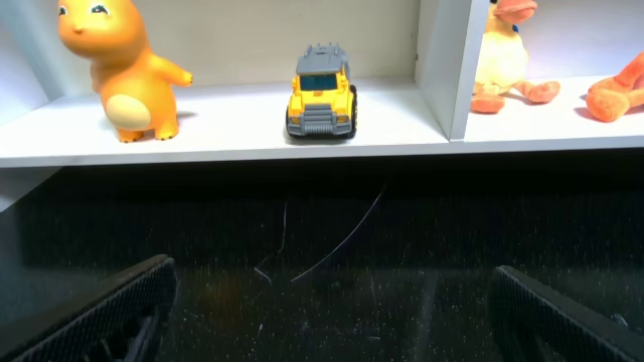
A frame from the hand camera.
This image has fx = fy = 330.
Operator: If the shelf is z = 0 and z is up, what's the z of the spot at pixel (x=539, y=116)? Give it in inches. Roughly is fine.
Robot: 0
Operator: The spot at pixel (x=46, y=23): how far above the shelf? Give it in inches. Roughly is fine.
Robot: 4
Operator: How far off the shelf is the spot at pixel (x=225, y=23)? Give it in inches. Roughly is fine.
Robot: 3
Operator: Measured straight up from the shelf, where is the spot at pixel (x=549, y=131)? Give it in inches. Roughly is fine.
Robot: 0
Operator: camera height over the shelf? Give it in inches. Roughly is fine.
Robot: 6
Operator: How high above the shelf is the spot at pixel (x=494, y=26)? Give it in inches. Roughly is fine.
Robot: 3
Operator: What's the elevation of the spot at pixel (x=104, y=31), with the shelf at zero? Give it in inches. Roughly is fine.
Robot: 4
